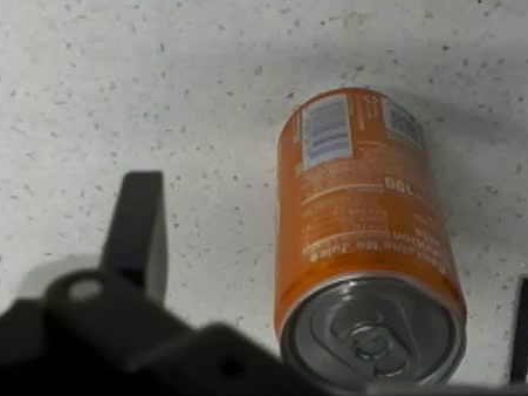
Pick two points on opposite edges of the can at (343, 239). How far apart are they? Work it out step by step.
True size ≈ 5.2 cm
Opposite edges: (276, 239), (448, 239)
Size in the image = 448 - 276 = 172 px
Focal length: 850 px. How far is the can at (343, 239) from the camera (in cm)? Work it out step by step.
Distance = focal length × true size / size in the image = 850 × 5.2 / 172 = 25.7 cm
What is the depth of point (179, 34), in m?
0.31
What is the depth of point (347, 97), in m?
0.31
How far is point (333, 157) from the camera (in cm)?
28.1
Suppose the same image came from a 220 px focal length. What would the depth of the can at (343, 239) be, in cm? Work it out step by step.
Distance = focal length × true size / size in the image = 220 × 5.2 / 172 = 6.7 cm
